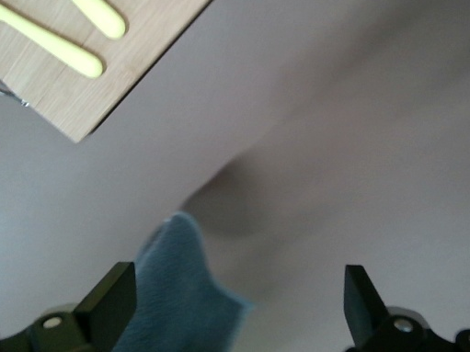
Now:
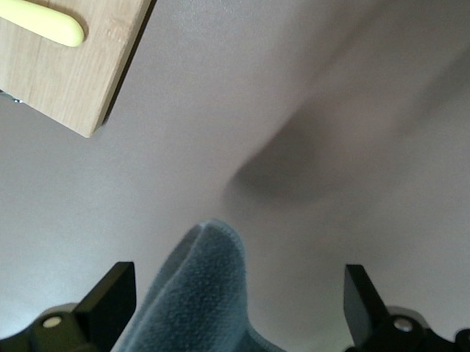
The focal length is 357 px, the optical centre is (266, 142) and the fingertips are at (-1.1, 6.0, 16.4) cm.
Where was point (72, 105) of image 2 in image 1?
[73, 116]
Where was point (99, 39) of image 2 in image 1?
[113, 76]
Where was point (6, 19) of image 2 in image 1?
[43, 47]
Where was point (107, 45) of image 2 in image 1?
[116, 81]
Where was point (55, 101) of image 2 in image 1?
[59, 111]
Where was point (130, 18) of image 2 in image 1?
[140, 68]
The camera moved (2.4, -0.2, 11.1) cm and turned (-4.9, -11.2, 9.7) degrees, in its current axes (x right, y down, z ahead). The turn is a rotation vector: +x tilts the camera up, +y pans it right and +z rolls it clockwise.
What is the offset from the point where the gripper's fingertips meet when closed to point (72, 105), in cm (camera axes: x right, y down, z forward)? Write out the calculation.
In image 1: (73, 116)
Lens distortion: small
Corrected for the turn = (73, 116) rotated by (4.9, 11.2, -9.7) degrees = (151, 113)
Shift in x = 151 − 72 = 79 px
Pixels from centre = 151 − 266 = -115 px
Depth = (focal length × move right − pixels from centre × move ahead) / shift = (357 × 2.4 − (-115) × 11.1) / 79 = (856.8 − (-1276.5)) / 79 = 2133.3 / 79 = 27.0 cm
Right of the camera ≈ -14.8 cm
Down from the camera ≈ -2.8 cm
Offset = (right, down, depth) − fingertips = (-14.8, -2.8, 27.0) − (-1.1, 6.0, 16.4) = (-13.7, -8.8, 10.6) cm
Would closing now pinch that exact spot? no
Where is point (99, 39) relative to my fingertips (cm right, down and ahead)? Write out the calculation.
In image 1: (113, 76)
Lens distortion: small
Corrected for the turn = (113, 76) rotated by (4.9, 11.2, -9.7) degrees = (177, 69)
Shift in x = 177 − 99 = 78 px
Pixels from centre = 177 − 266 = -89 px
Depth = (focal length × move right − pixels from centre × move ahead) / shift = (357 × 2.4 − (-89) × 11.1) / 78 = (856.8 − (-987.9)) / 78 = 1844.7 / 78 = 23.7 cm
Right of the camera = (x − centre x) × depth / focal length = (99 − 266) × 23.7 / 357 = -11.1 cm
Down from the camera = (y − centre y) × depth / focal length = (39 − 142) × 23.7 / 357 = -6.8 cm
Offset = (right, down, depth) − fingertips = (-11.1, -6.8, 23.7) − (-1.1, 6.0, 16.4) = (-10.0, -12.8, 7.3) cm
Would closing now pinch that exact spot? no
